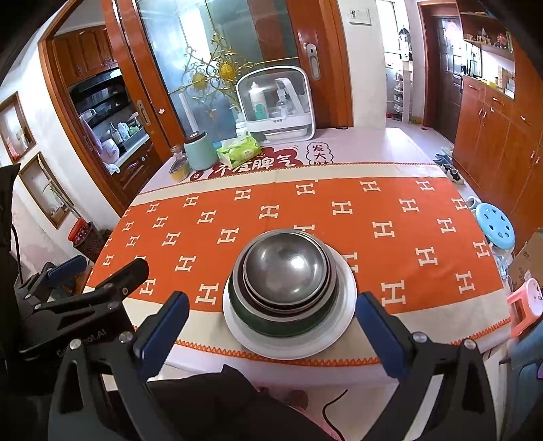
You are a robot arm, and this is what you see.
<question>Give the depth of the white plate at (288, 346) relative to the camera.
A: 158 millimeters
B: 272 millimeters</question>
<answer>B: 272 millimeters</answer>
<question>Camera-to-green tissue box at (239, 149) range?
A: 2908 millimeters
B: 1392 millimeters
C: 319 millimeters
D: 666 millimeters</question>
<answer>D: 666 millimeters</answer>
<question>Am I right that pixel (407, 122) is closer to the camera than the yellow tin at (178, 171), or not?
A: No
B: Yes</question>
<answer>A: No</answer>
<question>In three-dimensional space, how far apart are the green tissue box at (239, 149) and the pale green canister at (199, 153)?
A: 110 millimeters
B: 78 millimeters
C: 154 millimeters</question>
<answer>C: 154 millimeters</answer>
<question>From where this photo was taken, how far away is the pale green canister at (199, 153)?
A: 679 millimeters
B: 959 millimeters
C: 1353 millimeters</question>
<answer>A: 679 millimeters</answer>
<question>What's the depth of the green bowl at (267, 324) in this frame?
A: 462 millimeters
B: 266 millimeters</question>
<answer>B: 266 millimeters</answer>
